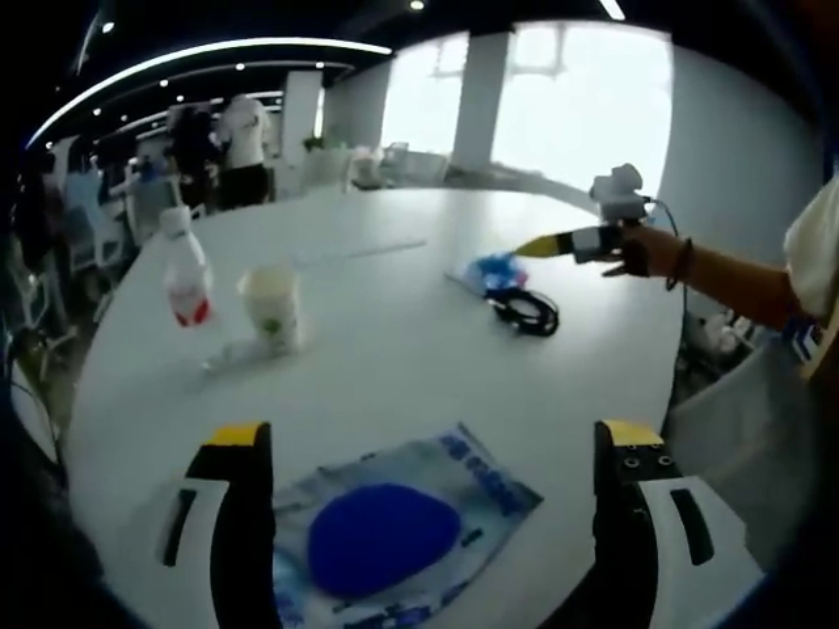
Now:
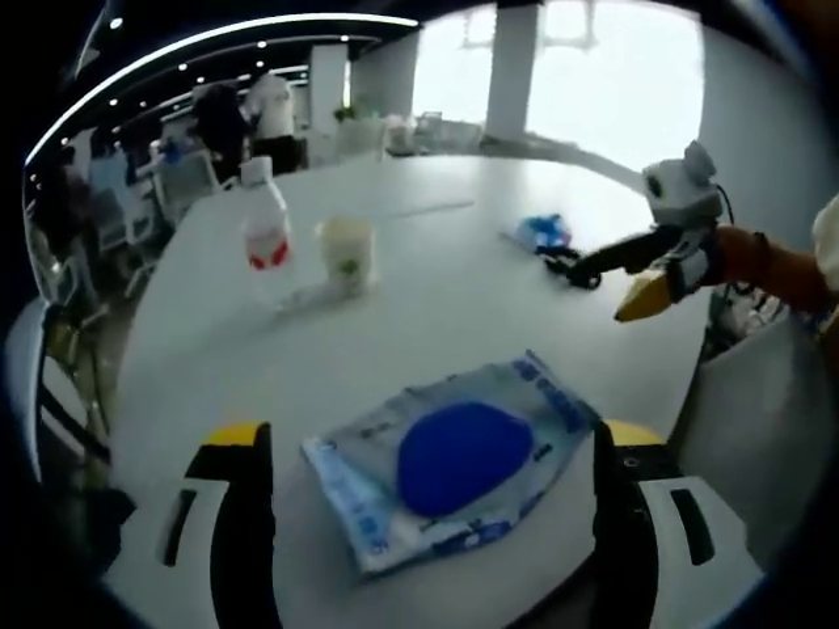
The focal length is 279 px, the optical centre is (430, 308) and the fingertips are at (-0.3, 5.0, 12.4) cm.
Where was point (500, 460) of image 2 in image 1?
[421, 546]
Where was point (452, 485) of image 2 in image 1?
[367, 570]
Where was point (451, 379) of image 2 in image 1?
[367, 459]
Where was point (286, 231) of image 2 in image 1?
[206, 288]
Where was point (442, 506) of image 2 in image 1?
[356, 589]
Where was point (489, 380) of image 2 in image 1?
[412, 459]
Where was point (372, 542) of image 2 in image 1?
[288, 615]
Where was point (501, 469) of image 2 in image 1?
[423, 555]
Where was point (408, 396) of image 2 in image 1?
[320, 476]
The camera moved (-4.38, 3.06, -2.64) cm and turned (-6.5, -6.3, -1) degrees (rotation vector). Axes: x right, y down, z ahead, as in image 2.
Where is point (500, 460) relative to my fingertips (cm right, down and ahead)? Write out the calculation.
Match in image 1: (421, 546)
Lens distortion: too large to triangulate
Estimated depth ≈ 17.6 cm
Right of the camera ≈ 5.0 cm
Down from the camera ≈ 11.1 cm
From the fingertips = (right, down, depth) - fingertips = (5.0, 11.1, 17.6) - (-0.3, 5.0, 12.4) = (5.3, 6.1, 5.2) cm
Would the fingertips close on that exact spot? no
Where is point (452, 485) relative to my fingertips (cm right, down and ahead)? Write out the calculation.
Match in image 1: (367, 570)
Lens distortion: too large to triangulate
Estimated depth ≈ 16.0 cm
Right of the camera ≈ 1.5 cm
Down from the camera ≈ 12.0 cm
From the fingertips = (right, down, depth) - fingertips = (1.5, 12.0, 16.0) - (-0.3, 5.0, 12.4) = (1.8, 7.0, 3.6) cm
Would the fingertips close on that exact spot? no
